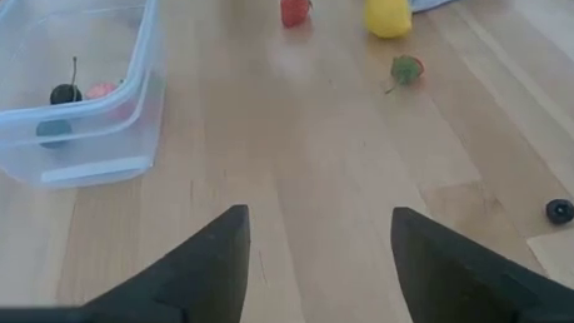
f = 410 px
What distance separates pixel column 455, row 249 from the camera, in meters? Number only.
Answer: 0.076
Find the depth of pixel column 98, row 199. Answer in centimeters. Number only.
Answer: 26.9
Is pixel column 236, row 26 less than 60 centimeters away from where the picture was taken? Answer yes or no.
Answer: yes
